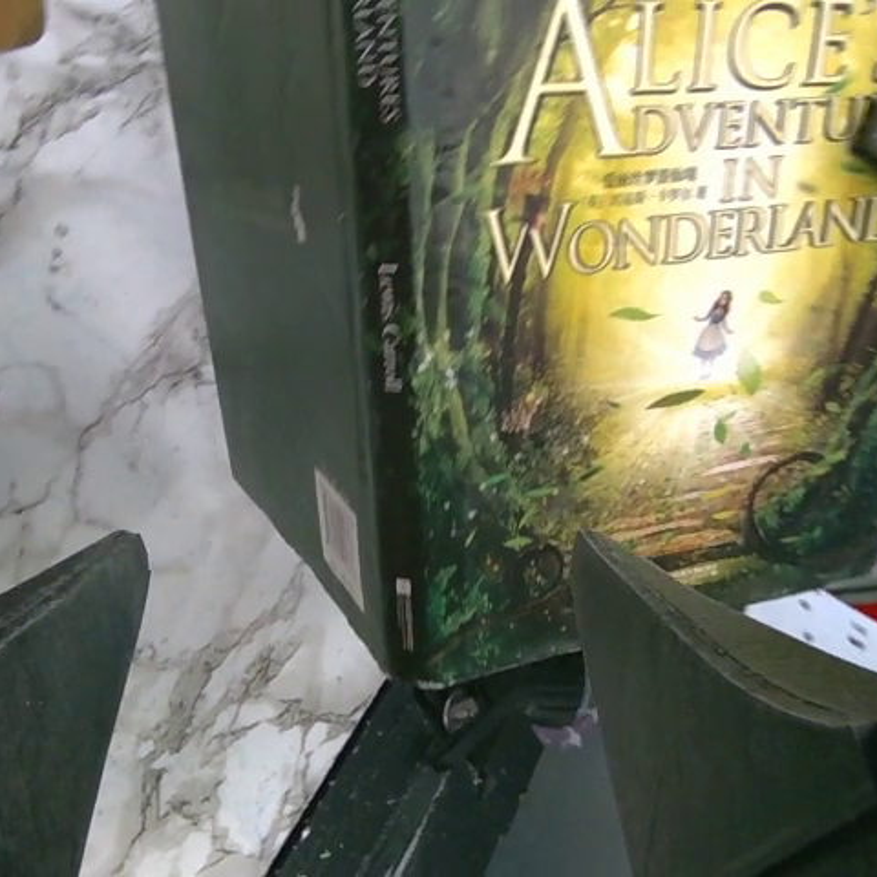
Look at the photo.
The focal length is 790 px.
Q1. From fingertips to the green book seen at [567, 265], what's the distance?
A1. 79mm.

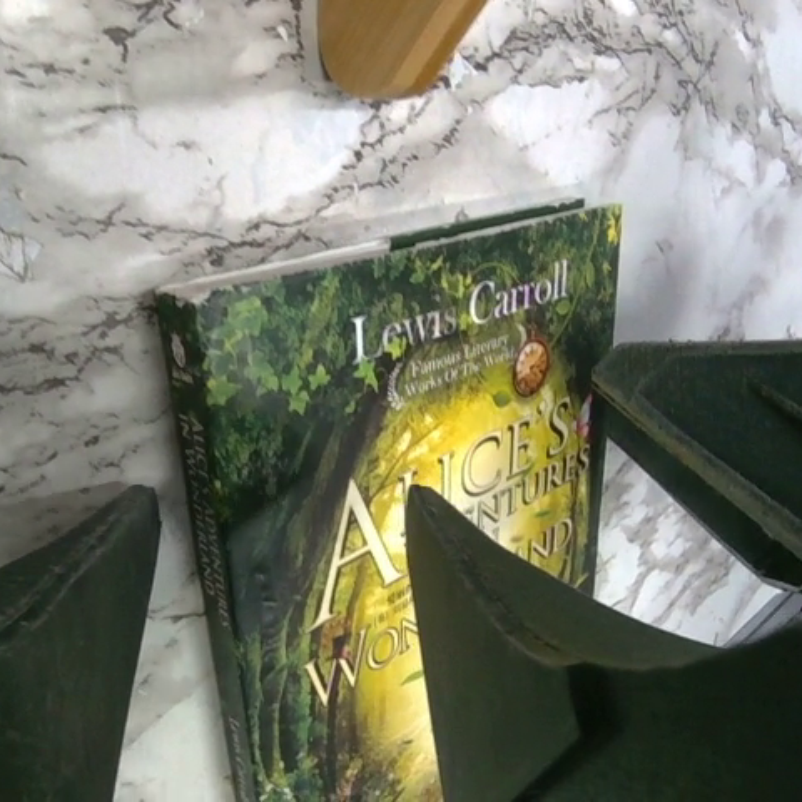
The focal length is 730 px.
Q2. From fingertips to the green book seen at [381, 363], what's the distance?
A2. 43mm.

